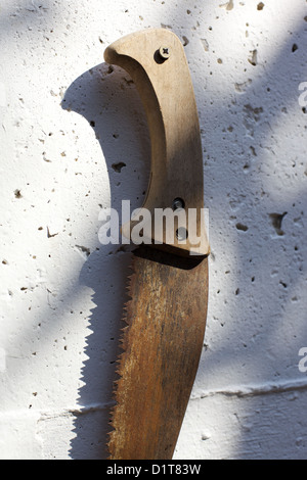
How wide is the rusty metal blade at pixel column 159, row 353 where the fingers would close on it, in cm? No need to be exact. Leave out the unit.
5

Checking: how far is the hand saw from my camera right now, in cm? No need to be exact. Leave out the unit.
55

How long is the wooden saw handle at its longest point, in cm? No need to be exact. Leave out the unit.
15

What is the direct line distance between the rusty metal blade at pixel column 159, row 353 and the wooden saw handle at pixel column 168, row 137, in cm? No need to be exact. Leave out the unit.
14

